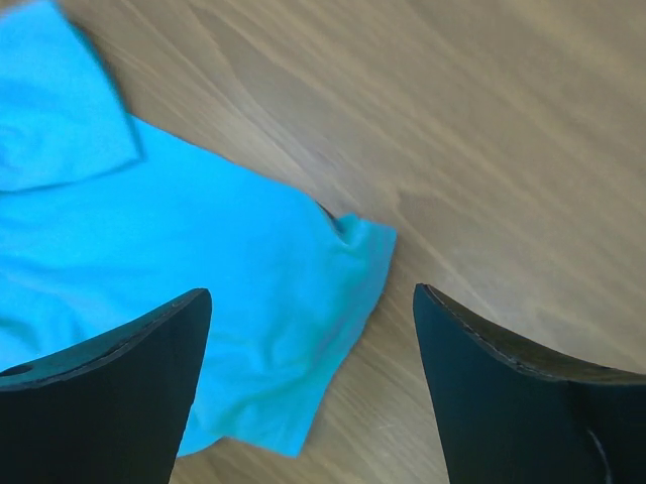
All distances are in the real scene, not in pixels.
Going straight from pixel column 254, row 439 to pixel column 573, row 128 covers two hundred sixty-three millimetres.
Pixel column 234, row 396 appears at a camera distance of two hundred thirty-two millimetres.
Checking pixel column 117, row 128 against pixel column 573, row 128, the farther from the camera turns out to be pixel column 117, row 128.
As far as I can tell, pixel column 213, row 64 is two hundred sixty-five millimetres from the camera.
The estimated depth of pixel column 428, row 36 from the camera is two hundred forty-two millimetres.
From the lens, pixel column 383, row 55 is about two hundred forty-seven millimetres away.
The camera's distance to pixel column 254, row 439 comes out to two hundred thirty-nine millimetres.
